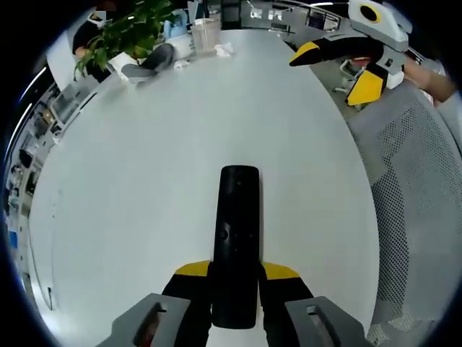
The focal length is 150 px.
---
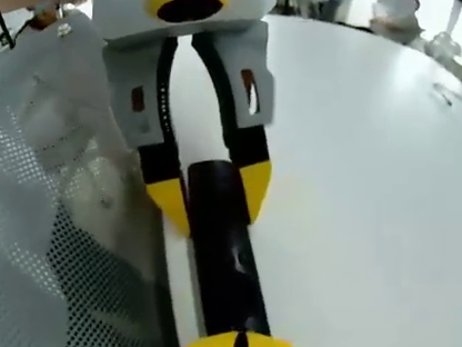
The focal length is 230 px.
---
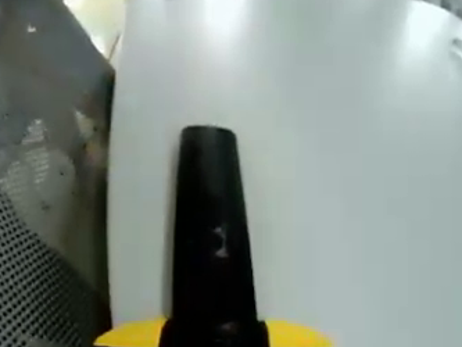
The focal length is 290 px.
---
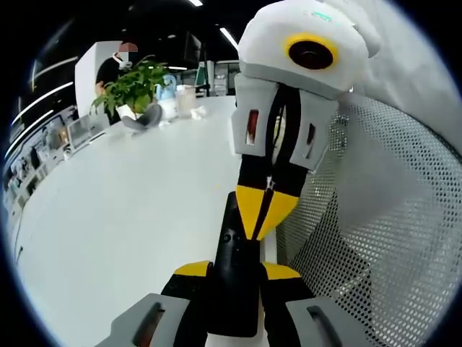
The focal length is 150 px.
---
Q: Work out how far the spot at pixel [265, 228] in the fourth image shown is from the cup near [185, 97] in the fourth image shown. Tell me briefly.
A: Just about 59.7 cm.
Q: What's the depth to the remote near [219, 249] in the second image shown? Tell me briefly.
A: Estimated at 14.0 cm.
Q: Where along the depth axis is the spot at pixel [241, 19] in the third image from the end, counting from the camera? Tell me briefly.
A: Looks like 8.8 cm.
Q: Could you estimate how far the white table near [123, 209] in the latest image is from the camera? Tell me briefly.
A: That's 17.6 cm.
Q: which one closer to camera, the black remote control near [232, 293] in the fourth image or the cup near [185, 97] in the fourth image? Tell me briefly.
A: The closer one is the black remote control.
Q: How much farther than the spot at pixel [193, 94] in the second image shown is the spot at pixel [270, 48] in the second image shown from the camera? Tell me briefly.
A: 12.2 cm more distance.
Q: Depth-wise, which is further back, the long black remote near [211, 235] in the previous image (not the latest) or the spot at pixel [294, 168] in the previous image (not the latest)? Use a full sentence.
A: The more distant is the spot at pixel [294, 168] in the previous image (not the latest).
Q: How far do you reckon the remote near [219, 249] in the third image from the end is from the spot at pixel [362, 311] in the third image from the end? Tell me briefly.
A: approx 11.6 cm
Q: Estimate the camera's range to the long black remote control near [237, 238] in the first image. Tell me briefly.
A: It's about 10.9 cm away.
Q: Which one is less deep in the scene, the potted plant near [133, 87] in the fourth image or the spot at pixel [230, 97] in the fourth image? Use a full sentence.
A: That would be the potted plant near [133, 87] in the fourth image.
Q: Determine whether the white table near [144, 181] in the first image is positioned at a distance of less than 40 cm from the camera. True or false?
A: True.
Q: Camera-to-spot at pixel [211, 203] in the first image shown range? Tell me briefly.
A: It's roughly 14.8 cm from the lens.
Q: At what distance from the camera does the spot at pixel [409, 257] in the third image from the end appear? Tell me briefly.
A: 15.4 cm from the camera.
